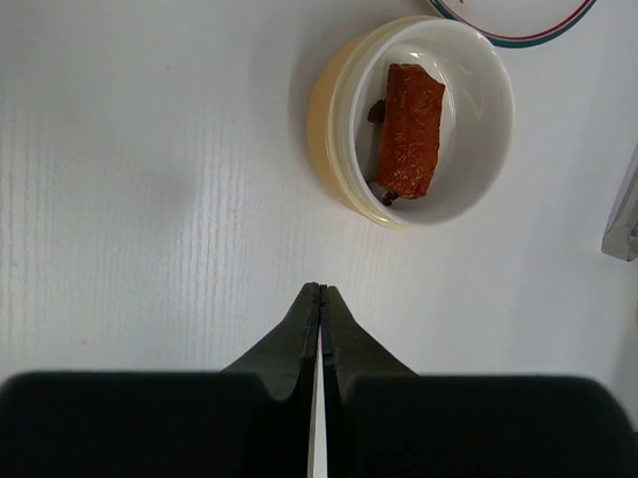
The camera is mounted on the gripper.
the surface at column 87, row 236 camera depth ... 23.3 cm
the surface at column 522, row 49-the surface at column 553, row 318 closer to camera ... The surface at column 522, row 49
the surface at column 245, row 19 camera distance ... 23.8 cm
3D dist the surface at column 93, row 143 to the surface at column 637, row 150 ... 42.9 cm
